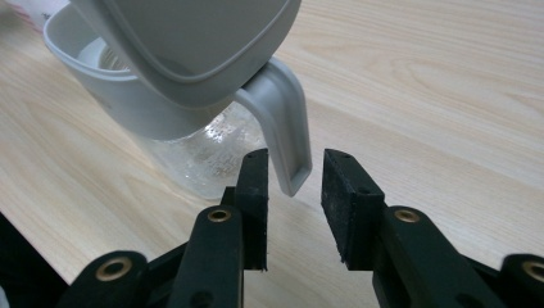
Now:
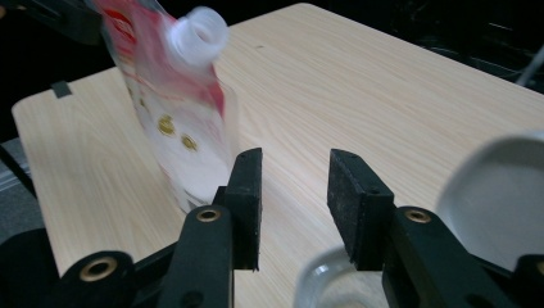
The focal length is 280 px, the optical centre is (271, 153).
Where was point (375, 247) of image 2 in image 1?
on the gripper
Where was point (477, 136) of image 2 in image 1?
out of view
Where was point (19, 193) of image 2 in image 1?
out of view
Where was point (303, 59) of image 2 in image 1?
out of view
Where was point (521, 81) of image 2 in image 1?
out of view
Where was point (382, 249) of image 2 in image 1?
on the gripper
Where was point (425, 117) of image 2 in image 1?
out of view
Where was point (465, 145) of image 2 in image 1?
out of view
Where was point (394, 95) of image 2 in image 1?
out of view
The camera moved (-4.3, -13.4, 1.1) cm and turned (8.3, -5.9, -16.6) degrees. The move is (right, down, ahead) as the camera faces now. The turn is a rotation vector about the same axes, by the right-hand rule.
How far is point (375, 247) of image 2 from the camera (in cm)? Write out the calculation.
Match in image 1: it moves with the camera, so can't triangulate
Estimated depth ≈ 7.7 cm
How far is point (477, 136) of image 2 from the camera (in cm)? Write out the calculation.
Match in image 1: out of view, so can't triangulate
Estimated depth ≈ 34.2 cm
